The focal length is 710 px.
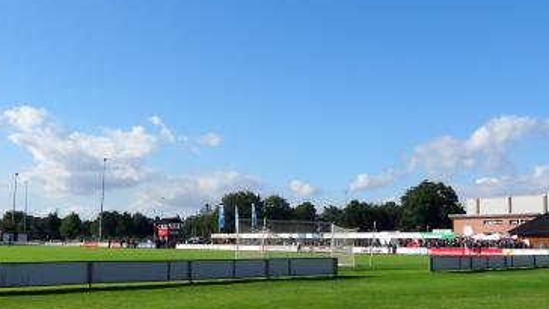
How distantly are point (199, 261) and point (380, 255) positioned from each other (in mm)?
47007

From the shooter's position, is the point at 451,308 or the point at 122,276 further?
the point at 122,276

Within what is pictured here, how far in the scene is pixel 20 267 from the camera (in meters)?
29.2

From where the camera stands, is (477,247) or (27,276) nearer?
(27,276)

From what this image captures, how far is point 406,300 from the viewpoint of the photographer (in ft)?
80.2

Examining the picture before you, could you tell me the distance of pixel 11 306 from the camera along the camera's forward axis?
22.1 meters

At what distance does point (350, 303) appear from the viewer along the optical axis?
23283mm

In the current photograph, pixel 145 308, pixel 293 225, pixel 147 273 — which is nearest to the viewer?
pixel 145 308

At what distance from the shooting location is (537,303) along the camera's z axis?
23.7 meters

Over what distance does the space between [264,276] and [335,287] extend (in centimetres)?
597

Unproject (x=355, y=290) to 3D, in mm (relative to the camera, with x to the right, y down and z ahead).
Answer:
(3342, 5628, 29205)

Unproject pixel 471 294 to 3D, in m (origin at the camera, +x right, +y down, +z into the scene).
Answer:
(7.62, 5.43, 27.32)

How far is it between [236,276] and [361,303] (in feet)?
42.1

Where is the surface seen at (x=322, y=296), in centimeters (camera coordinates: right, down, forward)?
(178, 531, 2637)

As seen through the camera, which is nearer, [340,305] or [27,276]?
[340,305]

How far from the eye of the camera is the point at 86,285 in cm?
3107

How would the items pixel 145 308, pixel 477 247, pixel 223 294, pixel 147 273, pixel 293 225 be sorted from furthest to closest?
1. pixel 477 247
2. pixel 293 225
3. pixel 147 273
4. pixel 223 294
5. pixel 145 308

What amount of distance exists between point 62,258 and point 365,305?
1627 inches

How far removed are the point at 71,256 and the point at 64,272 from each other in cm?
3584

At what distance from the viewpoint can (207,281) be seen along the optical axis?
3395 cm

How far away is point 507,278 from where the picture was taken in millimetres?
38935

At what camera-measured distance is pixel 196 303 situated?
76.6ft

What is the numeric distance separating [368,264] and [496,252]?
81.6ft
